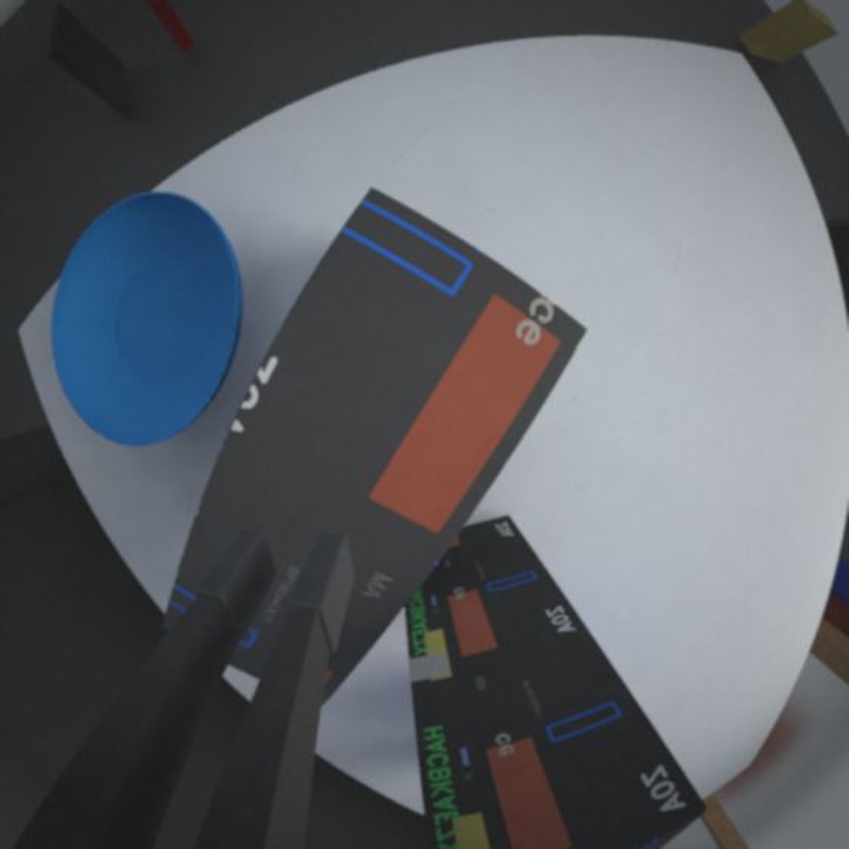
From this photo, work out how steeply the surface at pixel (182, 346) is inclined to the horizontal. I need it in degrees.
0°

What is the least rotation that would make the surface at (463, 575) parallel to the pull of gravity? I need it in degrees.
0°

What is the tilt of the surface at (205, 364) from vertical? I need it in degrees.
62°

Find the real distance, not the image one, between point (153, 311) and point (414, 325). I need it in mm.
157 millimetres

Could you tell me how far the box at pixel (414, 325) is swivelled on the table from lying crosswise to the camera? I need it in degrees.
58°

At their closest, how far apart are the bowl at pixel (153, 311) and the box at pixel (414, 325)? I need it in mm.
24 millimetres

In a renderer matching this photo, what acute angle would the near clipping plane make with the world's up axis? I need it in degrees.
77°

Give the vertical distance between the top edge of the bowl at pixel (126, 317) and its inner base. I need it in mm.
31 millimetres

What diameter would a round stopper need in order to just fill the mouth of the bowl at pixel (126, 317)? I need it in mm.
124 millimetres

